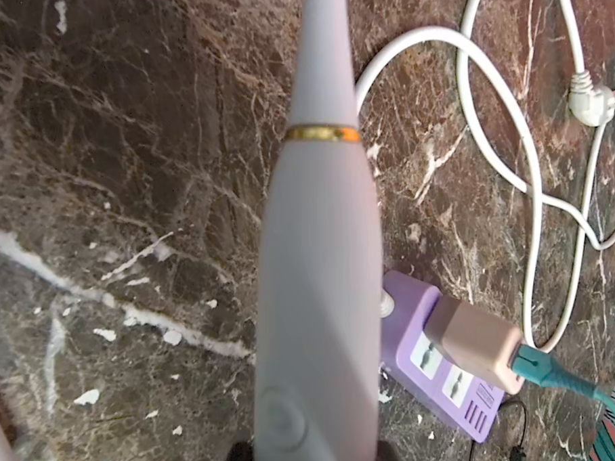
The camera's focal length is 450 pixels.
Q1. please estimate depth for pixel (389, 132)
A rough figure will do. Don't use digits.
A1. twenty-six centimetres

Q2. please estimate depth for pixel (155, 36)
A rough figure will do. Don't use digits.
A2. sixteen centimetres

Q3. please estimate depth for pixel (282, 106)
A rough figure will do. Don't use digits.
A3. twenty centimetres

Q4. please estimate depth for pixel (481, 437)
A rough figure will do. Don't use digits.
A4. thirty-four centimetres

